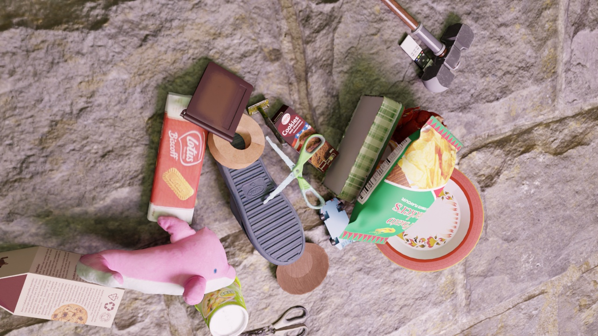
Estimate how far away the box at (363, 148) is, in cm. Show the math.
Edge pixels: (387, 97), (339, 198)
Real span ≈ 21.3 cm
Apparent span = √((387 − 339)² + (198 − 97)²) = 112 px
Focal length ≈ 430 px
Distance from the camera = focal length × real span ÷ apparent span = 430 × 21.3 ÷ 112 = 81.8 cm
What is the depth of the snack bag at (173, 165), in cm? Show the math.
Edge pixels: (190, 95), (171, 216)
Real span ≈ 21.0 cm
Apparent span = √((190 − 171)² + (216 − 95)²) = 122 px
Distance from the camera = focal length × real span ÷ apparent span = 430 × 21.0 ÷ 122 = 74.0 cm
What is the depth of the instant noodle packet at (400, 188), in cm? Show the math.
Edge pixels: (438, 120), (339, 237)
Real span ≈ 28.0 cm
Apparent span = √((438 − 339)² + (237 − 120)²) = 153 px
Distance from the camera = focal length × real span ÷ apparent span = 430 × 28.0 ÷ 153 = 78.7 cm
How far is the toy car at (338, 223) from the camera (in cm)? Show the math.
Edge pixels: (327, 200), (345, 245)
Real span ≈ 10.1 cm
Apparent span = √((345 − 327)² + (245 − 200)²) = 48 px
Distance from the camera = focal length × real span ÷ apparent span = 430 × 10.1 ÷ 48 = 90.5 cm
